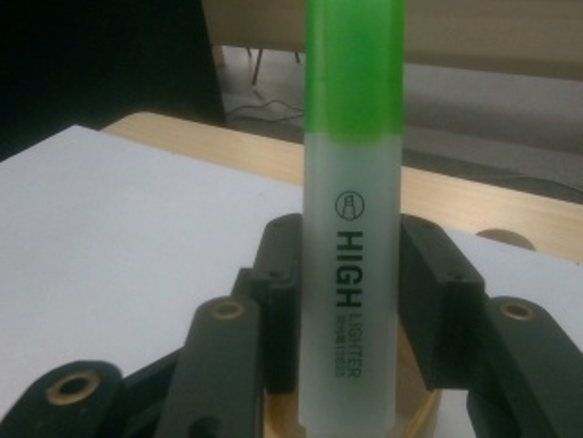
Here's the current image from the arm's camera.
What's the depth of the spot at pixel 214,92 in this frame? Answer in a sentence. In camera coordinates, the spot at pixel 214,92 has a depth of 132.5 cm.
Report the depth value at the spot at pixel 241,39. Answer in a sentence. Relative to the camera, the spot at pixel 241,39 sits at a depth of 181.4 cm.
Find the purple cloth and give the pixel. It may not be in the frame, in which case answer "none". none
